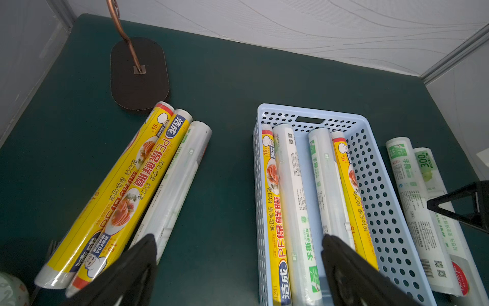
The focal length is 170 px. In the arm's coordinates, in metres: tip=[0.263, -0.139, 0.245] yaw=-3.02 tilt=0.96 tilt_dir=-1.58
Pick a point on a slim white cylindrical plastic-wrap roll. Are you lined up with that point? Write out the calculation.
Slim white cylindrical plastic-wrap roll: pixel (303, 268)
Spot straight below the gripper: (217, 243)
Error right in the picture ~ 0.132 m
Error up in the picture ~ -0.033 m
Picture right, in the arm's axes = (cos(yaw), sin(yaw)) = (cos(-3.02), sin(-3.02)) = (-0.993, -0.121)
Picture up, in the arm's axes = (-sin(yaw), cos(yaw)) = (0.121, -0.993)
Move = error right * picture right + error up * picture up = 0.132 * (-0.993, -0.121) + (-0.033) * (0.121, -0.993) = (-0.135, 0.017) m
Goal = tip + move = (0.263, -0.139) + (-0.135, 0.017) = (0.128, -0.122) m
Length of the move = sqrt((-0.135)**2 + 0.017**2) = 0.136 m
Lined up (within 0.02 m)? 0.136 >= 0.02, so no
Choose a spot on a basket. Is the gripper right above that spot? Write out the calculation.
Basket: pixel (399, 264)
Spot straight below the gripper: (217, 243)
Error right in the picture ~ 0.306 m
Error up in the picture ~ -0.031 m
Picture right, in the arm's axes = (cos(yaw), sin(yaw)) = (cos(-3.02), sin(-3.02)) = (-0.993, -0.121)
Picture up, in the arm's axes = (-sin(yaw), cos(yaw)) = (0.121, -0.993)
Move = error right * picture right + error up * picture up = 0.306 * (-0.993, -0.121) + (-0.031) * (0.121, -0.993) = (-0.308, -0.006) m
Goal = tip + move = (0.263, -0.139) + (-0.308, -0.006) = (-0.045, -0.145) m
Length of the move = sqrt((-0.308)**2 + (-0.006)**2) = 0.308 m
Lined up (within 0.02 m)? 0.308 >= 0.02, so no
